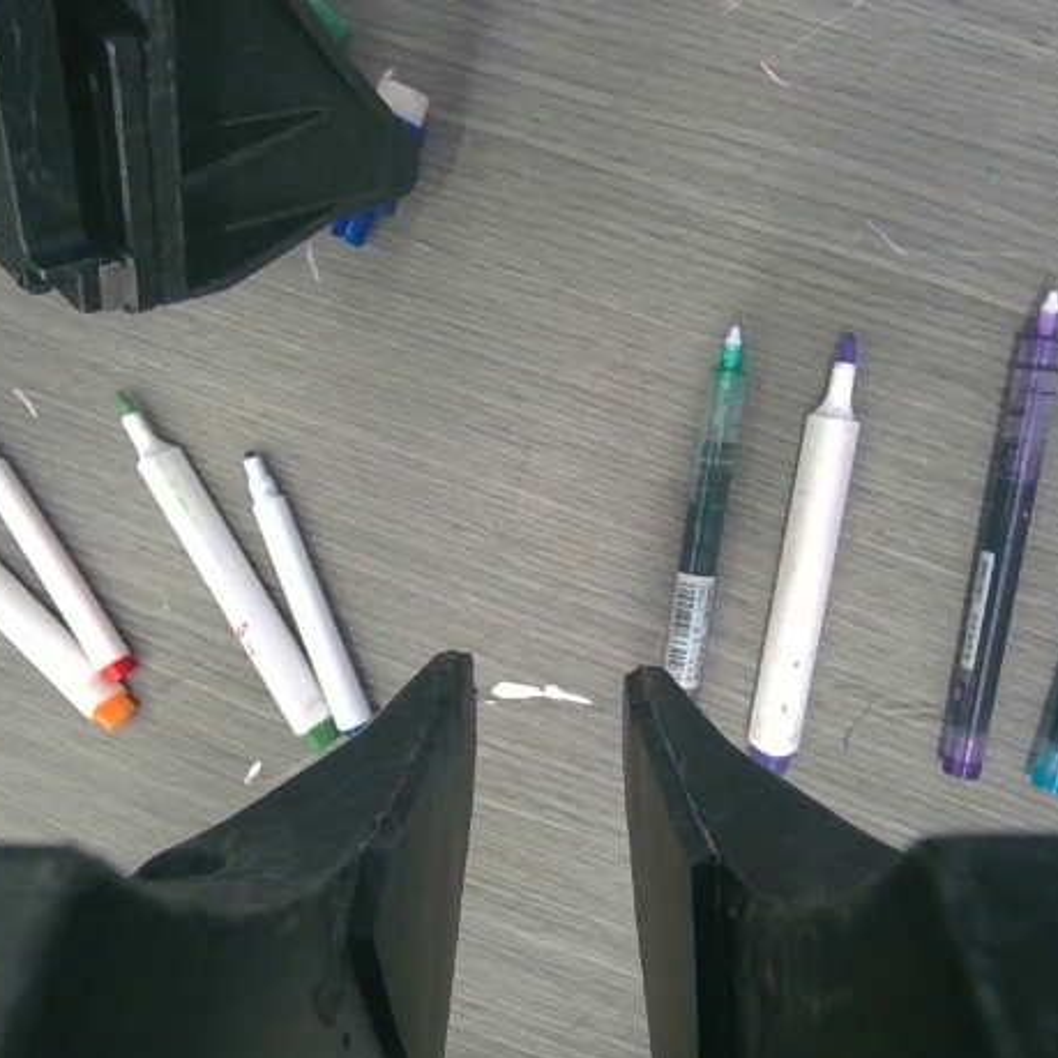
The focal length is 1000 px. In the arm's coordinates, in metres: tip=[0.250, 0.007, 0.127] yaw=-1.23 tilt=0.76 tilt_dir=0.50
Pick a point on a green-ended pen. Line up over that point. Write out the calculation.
Green-ended pen: pixel (688, 632)
Spot straight below the gripper: (616, 579)
Gap right in the picture ≈ 0.019 m
Gap up in the picture ≈ -0.012 m
Picture right, in the arm's axes = (cos(yaw), sin(yaw)) = (cos(-1.23), sin(-1.23)) = (0.334, -0.942)
Picture up, in the arm's axes = (-sin(yaw), cos(yaw)) = (0.942, 0.334)
Move = gap right × picture right + gap up × picture up = 0.019 × (0.334, -0.942) + (-0.012) × (0.942, 0.334) = (-0.005, -0.022) m
New position = tip + move = (0.250, 0.007) + (-0.005, -0.022) = (0.245, -0.015) m
Distance to move = √((-0.005)² + (-0.022)²) = 0.023 m
Lined up to begin with (within 0.02 m)? 0.023 ≥ 0.02, so no
